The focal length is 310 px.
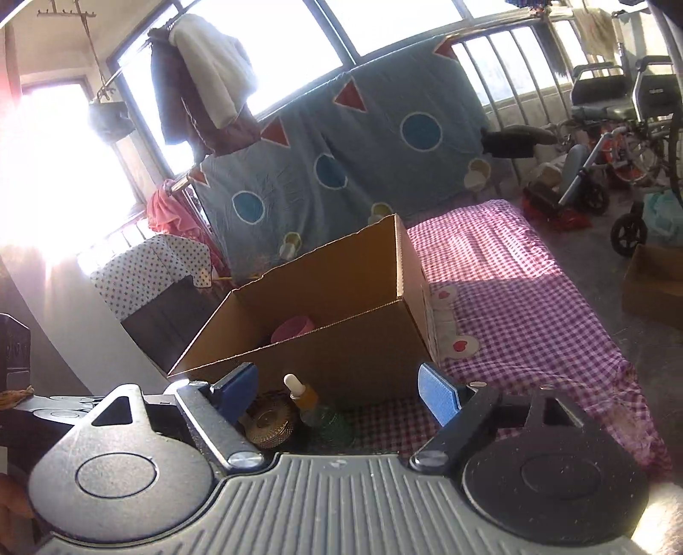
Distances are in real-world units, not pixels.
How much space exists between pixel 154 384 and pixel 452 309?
106.1 cm

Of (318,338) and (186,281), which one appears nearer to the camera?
(318,338)

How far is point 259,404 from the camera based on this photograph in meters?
0.321

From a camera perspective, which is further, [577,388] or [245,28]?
[245,28]

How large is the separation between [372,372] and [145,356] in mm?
1032

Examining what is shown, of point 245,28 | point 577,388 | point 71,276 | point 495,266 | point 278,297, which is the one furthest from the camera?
point 245,28

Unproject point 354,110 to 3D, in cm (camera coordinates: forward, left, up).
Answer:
(135.3, -7.2, 86.2)

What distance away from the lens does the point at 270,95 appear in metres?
1.531

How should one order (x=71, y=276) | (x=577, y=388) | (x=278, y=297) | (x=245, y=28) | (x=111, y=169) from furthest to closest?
(x=111, y=169) → (x=245, y=28) → (x=71, y=276) → (x=278, y=297) → (x=577, y=388)

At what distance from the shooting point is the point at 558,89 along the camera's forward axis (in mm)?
1080

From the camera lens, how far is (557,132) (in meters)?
0.867

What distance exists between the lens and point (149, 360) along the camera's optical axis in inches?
39.06

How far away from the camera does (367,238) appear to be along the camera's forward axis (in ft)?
1.373

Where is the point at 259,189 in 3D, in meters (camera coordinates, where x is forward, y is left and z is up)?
(1.640, 0.433, 0.551)

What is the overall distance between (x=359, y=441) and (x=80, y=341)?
965 mm

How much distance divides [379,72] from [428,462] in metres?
1.595

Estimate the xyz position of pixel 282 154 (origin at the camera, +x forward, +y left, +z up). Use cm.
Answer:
(152.4, 29.4, 70.3)

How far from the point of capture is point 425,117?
4.283 ft

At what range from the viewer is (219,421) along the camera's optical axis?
69mm

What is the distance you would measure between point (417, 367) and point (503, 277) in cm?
18.5

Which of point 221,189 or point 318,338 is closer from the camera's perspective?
point 318,338

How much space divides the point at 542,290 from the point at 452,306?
0.111 m

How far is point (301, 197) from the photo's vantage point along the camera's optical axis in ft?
5.328
